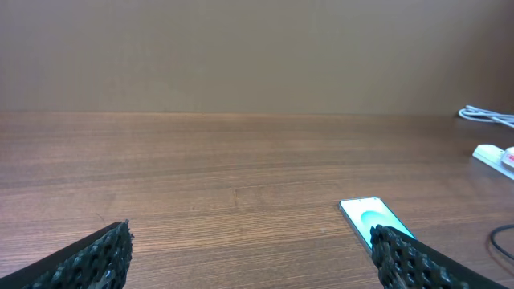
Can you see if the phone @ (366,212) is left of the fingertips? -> no
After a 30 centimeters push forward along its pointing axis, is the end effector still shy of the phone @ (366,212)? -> no
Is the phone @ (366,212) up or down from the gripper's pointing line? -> down
